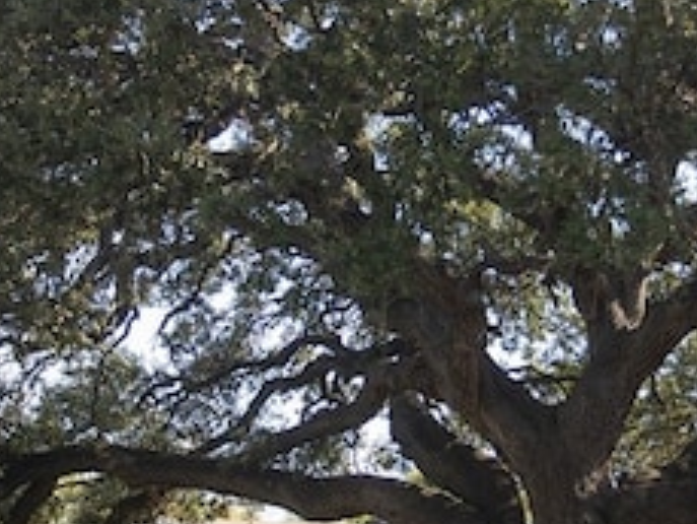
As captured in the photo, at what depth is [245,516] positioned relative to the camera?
127 ft

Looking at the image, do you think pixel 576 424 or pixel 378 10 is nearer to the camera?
pixel 378 10

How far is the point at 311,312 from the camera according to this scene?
18936mm

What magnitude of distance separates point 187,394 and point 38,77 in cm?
719

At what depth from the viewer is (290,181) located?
558 inches

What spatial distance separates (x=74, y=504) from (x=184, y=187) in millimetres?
10618

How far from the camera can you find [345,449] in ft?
72.8

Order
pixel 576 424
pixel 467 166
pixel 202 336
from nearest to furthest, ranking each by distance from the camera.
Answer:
pixel 467 166 < pixel 576 424 < pixel 202 336

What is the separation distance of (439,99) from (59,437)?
8607 mm

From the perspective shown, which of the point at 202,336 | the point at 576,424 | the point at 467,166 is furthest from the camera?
the point at 202,336

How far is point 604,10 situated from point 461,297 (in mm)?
3669

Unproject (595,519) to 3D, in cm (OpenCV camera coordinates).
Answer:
(290, 303, 1687)

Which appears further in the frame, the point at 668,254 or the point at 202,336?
the point at 202,336

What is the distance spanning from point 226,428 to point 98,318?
11.1 ft

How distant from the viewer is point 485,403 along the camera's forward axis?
16842mm

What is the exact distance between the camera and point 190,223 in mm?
14644

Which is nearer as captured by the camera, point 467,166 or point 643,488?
point 467,166

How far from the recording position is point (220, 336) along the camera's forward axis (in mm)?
20145

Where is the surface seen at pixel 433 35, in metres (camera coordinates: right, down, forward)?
(0.76, -1.99, 12.86)

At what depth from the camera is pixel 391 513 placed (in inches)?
730

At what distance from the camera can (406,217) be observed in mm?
13130

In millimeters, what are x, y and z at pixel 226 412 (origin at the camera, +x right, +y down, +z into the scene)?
(-1705, 2139, 20807)

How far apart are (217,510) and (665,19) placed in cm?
1305
